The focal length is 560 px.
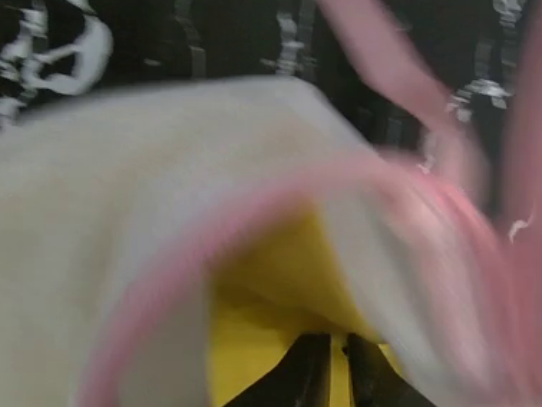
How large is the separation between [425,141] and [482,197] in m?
0.038

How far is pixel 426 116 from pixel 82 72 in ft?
0.365

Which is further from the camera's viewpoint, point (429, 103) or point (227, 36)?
point (429, 103)

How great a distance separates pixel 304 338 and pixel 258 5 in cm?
9.5

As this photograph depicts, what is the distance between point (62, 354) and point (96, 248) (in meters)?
0.029

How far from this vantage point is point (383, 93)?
0.187 meters

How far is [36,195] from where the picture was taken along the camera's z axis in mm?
145

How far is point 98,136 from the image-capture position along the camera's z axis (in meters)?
0.150

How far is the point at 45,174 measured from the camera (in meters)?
0.146

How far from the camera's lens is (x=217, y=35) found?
0.530 feet

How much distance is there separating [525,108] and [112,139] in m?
0.156

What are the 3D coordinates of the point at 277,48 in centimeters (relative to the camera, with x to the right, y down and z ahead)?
(0.2, -4.5, 16.9)

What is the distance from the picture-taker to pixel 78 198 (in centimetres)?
14.7

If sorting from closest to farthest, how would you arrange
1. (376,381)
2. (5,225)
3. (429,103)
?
1. (376,381)
2. (5,225)
3. (429,103)

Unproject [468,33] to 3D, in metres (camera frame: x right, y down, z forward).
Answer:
(0.070, -0.060, 0.196)

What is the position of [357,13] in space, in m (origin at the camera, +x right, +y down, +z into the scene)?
(0.027, -0.058, 0.177)

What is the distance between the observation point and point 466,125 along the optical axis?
0.205m

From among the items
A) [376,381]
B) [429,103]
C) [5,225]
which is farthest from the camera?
[429,103]

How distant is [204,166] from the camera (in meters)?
0.152

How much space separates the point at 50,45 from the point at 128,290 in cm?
6.2

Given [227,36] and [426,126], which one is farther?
[426,126]

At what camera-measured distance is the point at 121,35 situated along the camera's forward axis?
0.497 ft
